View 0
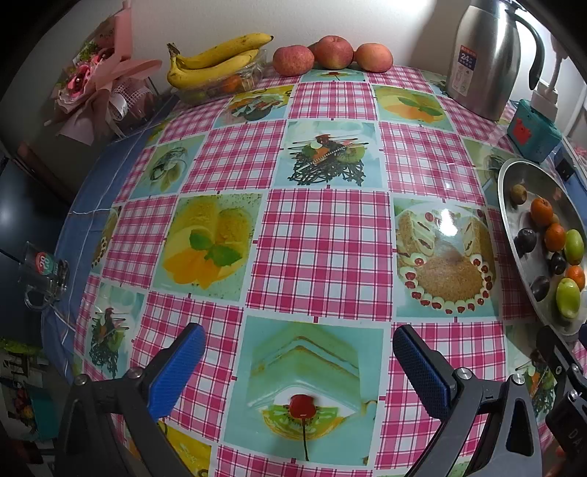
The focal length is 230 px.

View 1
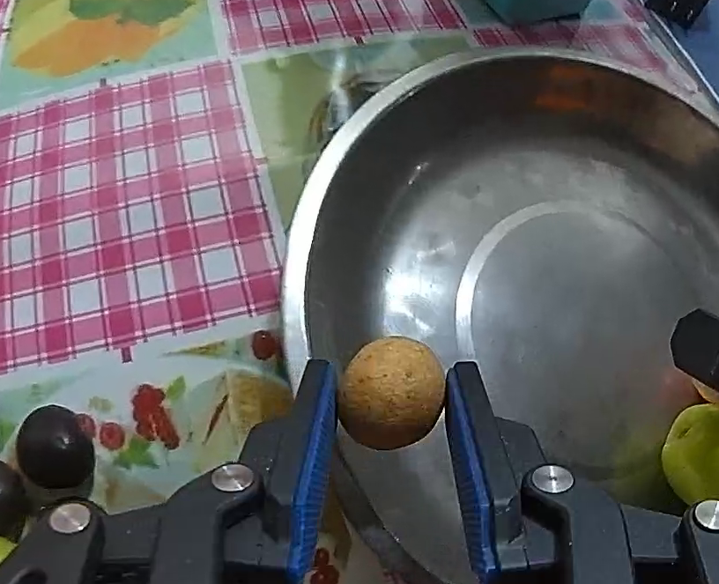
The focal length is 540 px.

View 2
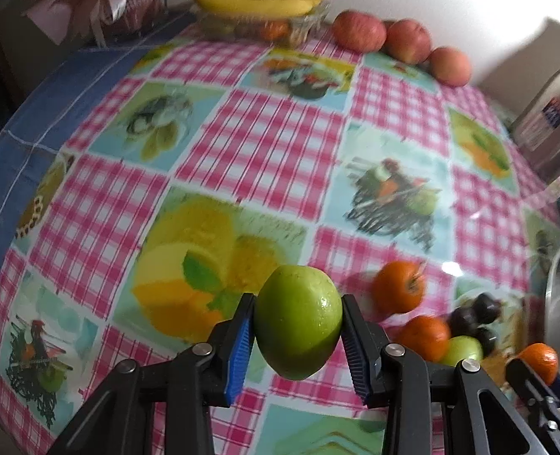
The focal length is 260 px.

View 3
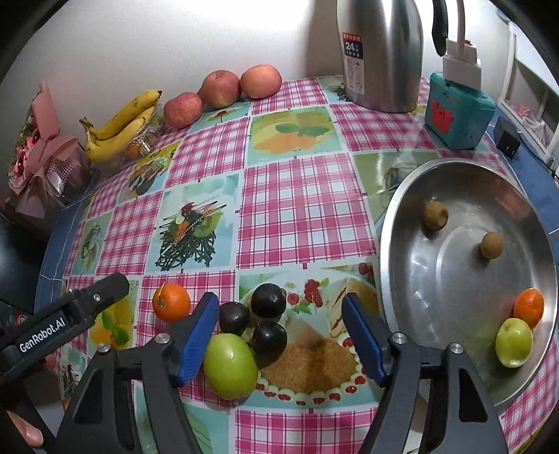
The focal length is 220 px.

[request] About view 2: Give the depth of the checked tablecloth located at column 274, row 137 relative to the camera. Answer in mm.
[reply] 217 mm, roughly.
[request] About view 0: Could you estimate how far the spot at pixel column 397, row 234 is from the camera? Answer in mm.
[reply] Maybe 186 mm.
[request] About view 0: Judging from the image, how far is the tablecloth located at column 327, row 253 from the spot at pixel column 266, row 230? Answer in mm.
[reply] I'd say 61 mm.
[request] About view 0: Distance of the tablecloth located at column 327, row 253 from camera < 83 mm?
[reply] no
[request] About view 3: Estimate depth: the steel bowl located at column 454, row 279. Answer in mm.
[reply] I'd say 133 mm.
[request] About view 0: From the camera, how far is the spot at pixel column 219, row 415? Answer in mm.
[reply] Depth: 146 mm.
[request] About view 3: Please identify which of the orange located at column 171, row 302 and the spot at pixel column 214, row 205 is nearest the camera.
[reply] The orange located at column 171, row 302 is nearer.
